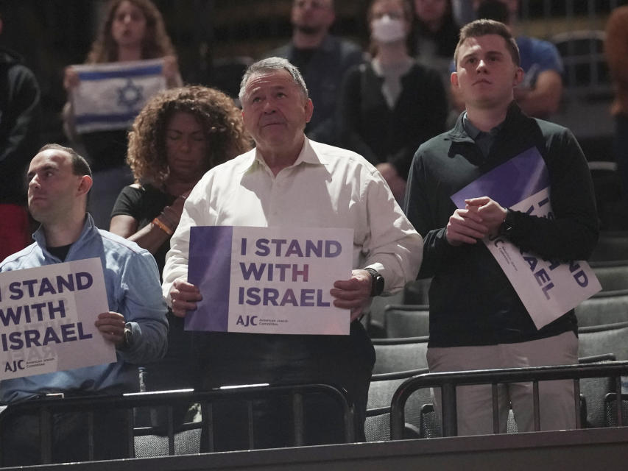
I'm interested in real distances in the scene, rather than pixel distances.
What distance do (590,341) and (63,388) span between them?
10.2 feet

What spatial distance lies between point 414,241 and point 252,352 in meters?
0.69

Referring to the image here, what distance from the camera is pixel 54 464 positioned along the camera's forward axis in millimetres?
7914

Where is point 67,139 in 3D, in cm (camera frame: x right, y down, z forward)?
(-169, -66, 1699)

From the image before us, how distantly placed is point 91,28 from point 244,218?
1086 cm

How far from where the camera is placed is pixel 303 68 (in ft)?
48.7

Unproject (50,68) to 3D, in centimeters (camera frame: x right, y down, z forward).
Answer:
(-201, -127, 1894)

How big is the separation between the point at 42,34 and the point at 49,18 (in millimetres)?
274

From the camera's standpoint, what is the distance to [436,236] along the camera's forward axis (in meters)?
8.89

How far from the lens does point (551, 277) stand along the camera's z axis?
8872 millimetres

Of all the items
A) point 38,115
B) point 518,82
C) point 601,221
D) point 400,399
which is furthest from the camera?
point 601,221

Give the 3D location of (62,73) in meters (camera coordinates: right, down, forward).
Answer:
(-1.85, -1.19, 18.24)

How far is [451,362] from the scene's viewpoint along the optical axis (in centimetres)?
889

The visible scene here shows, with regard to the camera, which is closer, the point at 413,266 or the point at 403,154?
the point at 413,266

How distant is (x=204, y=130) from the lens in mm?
10443

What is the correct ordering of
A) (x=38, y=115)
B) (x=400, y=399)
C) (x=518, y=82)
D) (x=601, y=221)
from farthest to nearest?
1. (x=601, y=221)
2. (x=38, y=115)
3. (x=518, y=82)
4. (x=400, y=399)

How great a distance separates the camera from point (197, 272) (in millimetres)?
8435

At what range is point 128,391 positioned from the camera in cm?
877

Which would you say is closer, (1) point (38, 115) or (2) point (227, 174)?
(2) point (227, 174)

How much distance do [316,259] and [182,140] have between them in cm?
228

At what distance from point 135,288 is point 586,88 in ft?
39.2

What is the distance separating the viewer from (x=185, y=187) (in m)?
10.4

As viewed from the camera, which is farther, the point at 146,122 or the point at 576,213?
the point at 146,122
